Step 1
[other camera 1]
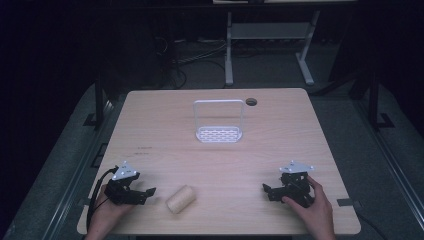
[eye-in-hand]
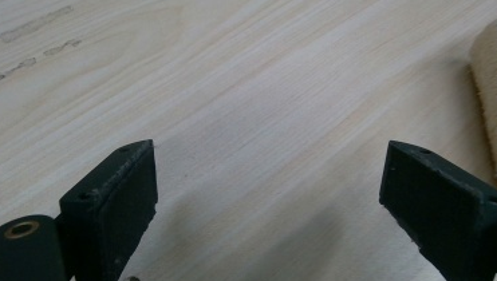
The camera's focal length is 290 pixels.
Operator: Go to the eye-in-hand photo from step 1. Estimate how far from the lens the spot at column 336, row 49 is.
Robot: Roughly 157 millimeters
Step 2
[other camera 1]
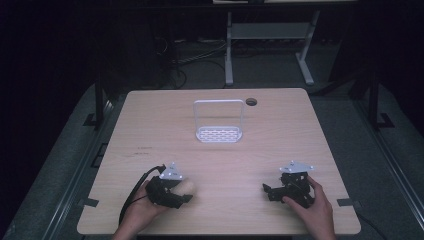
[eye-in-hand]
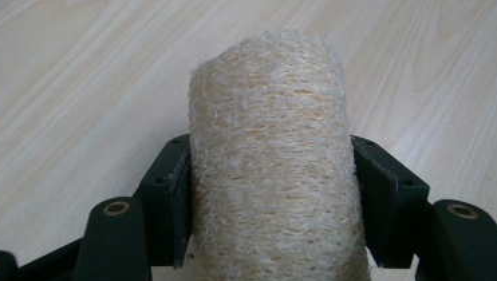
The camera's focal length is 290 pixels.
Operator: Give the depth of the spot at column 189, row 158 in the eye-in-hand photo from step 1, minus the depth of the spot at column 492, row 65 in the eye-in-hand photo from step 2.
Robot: -41 millimeters
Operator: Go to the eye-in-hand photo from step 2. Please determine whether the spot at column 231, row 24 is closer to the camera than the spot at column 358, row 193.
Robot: No
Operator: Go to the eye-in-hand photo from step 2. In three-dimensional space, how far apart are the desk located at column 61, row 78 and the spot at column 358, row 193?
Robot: Roughly 143 millimeters
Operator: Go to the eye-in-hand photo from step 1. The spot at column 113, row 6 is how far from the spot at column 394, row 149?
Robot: Roughly 164 millimeters
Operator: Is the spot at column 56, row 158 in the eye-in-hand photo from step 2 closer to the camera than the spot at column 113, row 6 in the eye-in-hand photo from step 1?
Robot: Yes
